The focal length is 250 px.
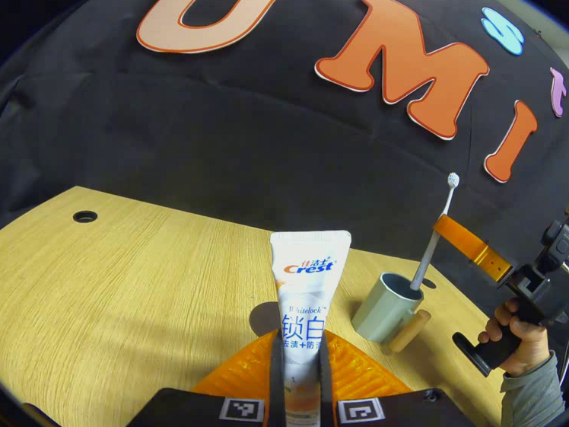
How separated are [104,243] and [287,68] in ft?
1.622

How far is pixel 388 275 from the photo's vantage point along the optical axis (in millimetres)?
354

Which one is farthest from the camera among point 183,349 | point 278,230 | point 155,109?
point 278,230

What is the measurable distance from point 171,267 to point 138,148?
31.6cm

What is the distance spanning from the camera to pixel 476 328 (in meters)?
0.413

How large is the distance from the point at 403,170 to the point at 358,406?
58.0cm

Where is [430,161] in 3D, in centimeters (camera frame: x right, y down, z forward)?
(36.1, -15.5, 52.0)

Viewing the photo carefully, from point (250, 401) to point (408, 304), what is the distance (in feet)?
1.025

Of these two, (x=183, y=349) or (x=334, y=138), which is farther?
(x=334, y=138)

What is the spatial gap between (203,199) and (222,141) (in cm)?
16.5

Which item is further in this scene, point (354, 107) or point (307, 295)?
point (354, 107)

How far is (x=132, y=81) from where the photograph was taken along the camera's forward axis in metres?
0.366

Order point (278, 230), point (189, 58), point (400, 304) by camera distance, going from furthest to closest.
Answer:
point (278, 230) → point (189, 58) → point (400, 304)

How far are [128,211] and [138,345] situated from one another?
0.372 m

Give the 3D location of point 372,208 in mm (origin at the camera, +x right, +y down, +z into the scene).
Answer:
(223, -18, 592)

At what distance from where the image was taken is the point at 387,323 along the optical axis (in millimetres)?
308

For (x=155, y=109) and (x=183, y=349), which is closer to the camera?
(x=183, y=349)

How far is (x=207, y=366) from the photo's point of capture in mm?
208

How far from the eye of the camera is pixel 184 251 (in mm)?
419

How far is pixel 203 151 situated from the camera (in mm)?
483

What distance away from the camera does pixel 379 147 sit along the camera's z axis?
49.9 cm

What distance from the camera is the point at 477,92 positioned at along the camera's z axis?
403mm

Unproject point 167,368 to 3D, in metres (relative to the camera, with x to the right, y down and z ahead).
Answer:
(-0.130, 0.182, 0.187)
